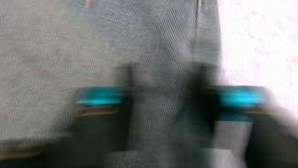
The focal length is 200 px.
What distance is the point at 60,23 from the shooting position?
0.134 meters

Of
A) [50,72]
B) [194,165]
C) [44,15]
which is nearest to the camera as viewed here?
[194,165]

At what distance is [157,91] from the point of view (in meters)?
0.109

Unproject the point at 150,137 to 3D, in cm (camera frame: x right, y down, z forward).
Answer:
(0.1, 2.7, 10.1)

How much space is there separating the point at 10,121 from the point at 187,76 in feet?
0.309

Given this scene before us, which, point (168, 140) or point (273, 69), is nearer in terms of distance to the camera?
point (168, 140)

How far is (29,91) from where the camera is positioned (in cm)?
10.7

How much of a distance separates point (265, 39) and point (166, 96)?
3.25 inches

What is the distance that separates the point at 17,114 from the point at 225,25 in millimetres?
137

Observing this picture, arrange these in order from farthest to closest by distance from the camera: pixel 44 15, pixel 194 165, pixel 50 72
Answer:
pixel 44 15
pixel 50 72
pixel 194 165

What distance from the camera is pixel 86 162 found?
54mm

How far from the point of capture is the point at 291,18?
0.144m

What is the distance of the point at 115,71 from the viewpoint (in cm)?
11.4

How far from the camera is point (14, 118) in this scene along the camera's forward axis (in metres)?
0.100

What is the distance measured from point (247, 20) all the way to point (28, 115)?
0.149 metres

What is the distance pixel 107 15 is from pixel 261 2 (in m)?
0.114

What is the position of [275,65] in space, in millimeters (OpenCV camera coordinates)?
(81, -12, 127)

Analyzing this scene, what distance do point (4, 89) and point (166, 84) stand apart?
0.088 meters

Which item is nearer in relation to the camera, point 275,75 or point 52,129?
point 52,129

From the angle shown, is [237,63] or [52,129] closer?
[52,129]

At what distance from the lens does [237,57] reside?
0.128 m

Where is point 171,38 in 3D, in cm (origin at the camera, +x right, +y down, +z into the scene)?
(1.4, -2.9, 12.9)

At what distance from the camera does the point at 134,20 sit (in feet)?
0.448
